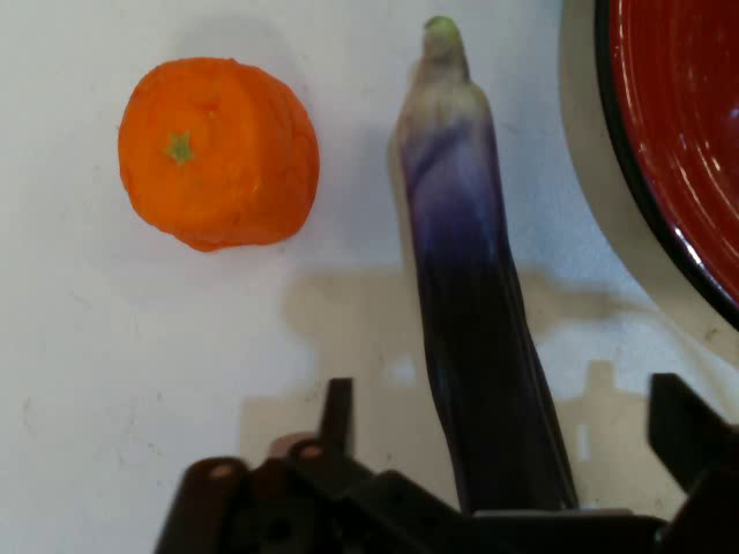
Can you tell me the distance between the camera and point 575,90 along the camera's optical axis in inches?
9.50

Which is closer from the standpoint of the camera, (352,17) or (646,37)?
(646,37)

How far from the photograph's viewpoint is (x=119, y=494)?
27.4 cm

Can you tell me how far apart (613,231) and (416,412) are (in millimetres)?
93

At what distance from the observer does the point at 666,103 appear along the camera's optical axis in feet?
0.698

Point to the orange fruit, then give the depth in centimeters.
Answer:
[221,150], 21.0 centimeters

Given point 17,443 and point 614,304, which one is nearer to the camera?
point 614,304

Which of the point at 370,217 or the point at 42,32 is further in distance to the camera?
the point at 42,32

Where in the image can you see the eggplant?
(462, 231)

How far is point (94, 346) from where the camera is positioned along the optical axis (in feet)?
0.908

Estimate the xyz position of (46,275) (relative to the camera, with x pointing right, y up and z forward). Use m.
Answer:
(-0.129, 0.000, 0.281)

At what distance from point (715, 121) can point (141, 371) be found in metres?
0.220

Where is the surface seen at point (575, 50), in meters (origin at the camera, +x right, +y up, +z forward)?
(0.070, 0.078, 0.241)

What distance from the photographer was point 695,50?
21.6cm

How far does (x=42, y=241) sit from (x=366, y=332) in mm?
137

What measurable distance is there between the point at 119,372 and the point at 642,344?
19.4cm

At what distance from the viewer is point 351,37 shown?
257 millimetres

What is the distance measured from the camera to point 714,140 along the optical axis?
8.48 inches

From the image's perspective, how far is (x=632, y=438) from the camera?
9.33 inches
